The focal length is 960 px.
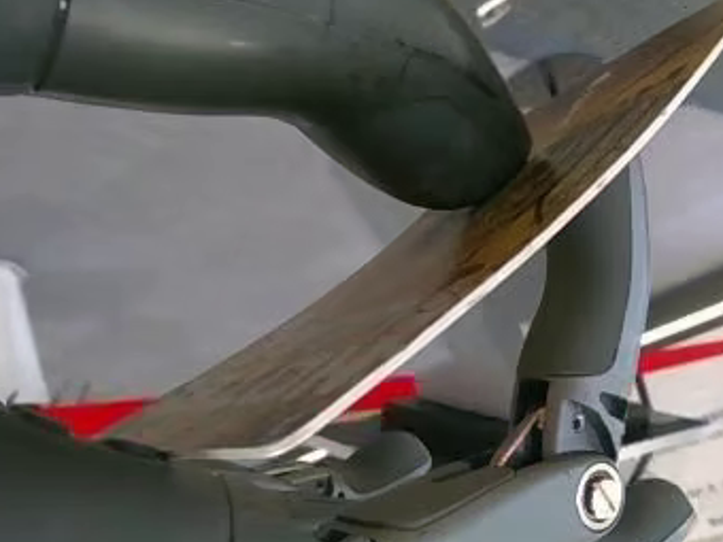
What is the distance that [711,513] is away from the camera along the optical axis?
219.12 inches

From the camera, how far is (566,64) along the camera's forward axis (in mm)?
2593

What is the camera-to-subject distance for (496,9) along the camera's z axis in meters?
2.210

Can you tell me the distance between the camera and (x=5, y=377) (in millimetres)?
2834
